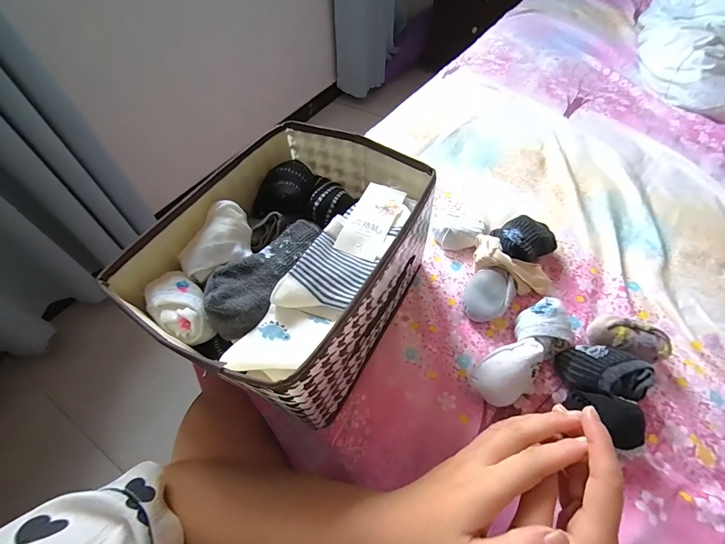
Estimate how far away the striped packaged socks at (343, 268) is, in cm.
32.7
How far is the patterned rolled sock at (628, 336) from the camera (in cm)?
37.5
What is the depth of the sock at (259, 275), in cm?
32.7
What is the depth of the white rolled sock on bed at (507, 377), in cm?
35.2
